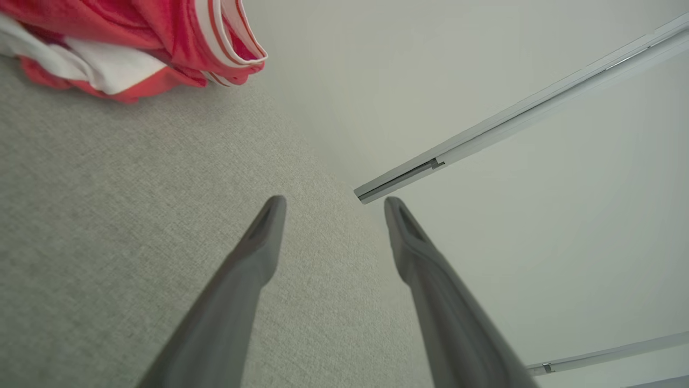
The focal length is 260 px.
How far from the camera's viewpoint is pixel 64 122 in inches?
5.67

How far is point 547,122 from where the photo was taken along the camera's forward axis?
633 millimetres

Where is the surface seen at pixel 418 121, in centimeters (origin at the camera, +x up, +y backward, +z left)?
(16.4, -67.3, -19.1)

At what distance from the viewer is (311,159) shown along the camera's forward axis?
0.379 metres

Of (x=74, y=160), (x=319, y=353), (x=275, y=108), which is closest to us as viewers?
(x=74, y=160)

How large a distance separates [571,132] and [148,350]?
862 mm

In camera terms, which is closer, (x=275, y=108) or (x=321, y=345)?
(x=321, y=345)

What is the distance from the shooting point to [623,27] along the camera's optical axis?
515mm

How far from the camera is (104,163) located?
0.500 feet

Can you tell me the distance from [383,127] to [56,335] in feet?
2.184

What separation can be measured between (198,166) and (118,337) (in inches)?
4.73

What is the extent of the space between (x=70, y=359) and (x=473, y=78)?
73.1 cm

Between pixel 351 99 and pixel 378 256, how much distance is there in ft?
1.378

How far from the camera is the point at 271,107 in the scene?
35.6 centimetres

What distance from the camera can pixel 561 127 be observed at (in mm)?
635

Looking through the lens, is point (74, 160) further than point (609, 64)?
No

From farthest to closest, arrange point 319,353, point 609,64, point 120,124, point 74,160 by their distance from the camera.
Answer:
point 609,64 → point 319,353 → point 120,124 → point 74,160

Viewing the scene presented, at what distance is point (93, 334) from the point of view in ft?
0.387

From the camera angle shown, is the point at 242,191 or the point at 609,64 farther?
the point at 609,64

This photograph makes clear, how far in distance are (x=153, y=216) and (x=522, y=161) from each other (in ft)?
2.607

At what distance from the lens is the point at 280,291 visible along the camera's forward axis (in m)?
0.213

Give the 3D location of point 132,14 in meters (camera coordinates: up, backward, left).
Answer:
(0.099, -0.146, 0.121)

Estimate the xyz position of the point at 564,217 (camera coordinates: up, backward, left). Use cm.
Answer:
(-9.1, -74.7, -64.0)
